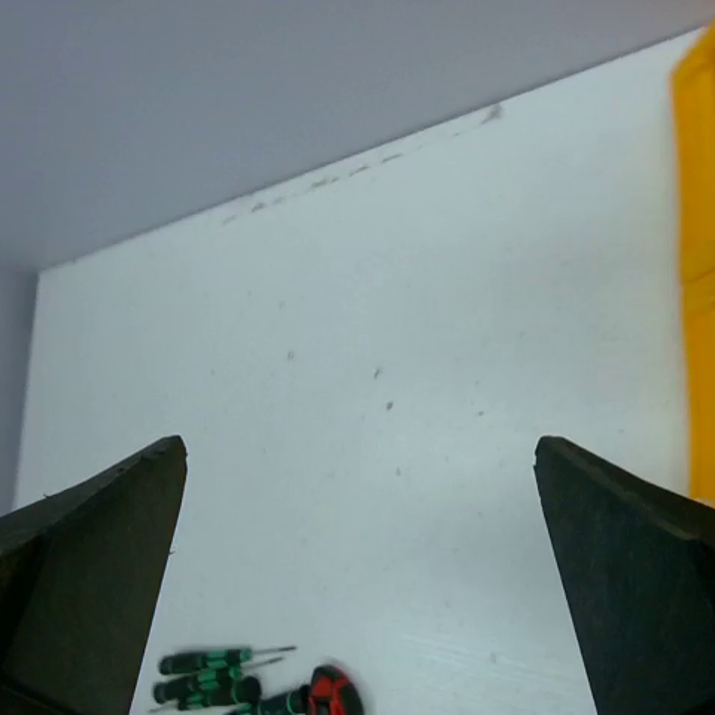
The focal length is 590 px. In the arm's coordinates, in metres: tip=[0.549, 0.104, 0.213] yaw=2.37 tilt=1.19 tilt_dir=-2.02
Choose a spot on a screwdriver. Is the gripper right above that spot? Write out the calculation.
Screwdriver: pixel (188, 662)
Where the gripper would land: (616, 476)
Error right in the image ≈ -0.346 m
Error up in the image ≈ -0.140 m
Image right, in the arm's axes = (cos(yaw), sin(yaw)) = (cos(2.37), sin(2.37)) = (-0.717, 0.697)
Image up, in the arm's axes = (-sin(yaw), cos(yaw)) = (-0.697, -0.717)
Move = error right × image right + error up × image up = -0.346 × (-0.717, 0.697) + (-0.140) × (-0.697, -0.717) = (0.346, -0.141) m
New position = tip + move = (0.549, 0.104) + (0.346, -0.141) = (0.895, -0.037) m
Distance to move = √(0.346² + (-0.141)²) = 0.374 m
Lined up (within 0.02 m)? 0.374 ≥ 0.02, so no
